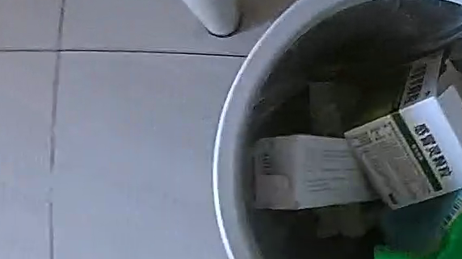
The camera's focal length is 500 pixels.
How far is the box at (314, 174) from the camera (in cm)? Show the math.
True size ≈ 4.4 cm
Edge pixels: (312, 135), (316, 207)
Size in pixels = √((316 - 312)² + (207 - 135)²) = 72 px
Distance from the camera = focal length · true size / size in pixels = 500 · 4.4 / 72 = 30.6 cm
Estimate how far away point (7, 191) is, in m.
0.536
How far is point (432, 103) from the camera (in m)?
0.292
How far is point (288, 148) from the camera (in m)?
0.293
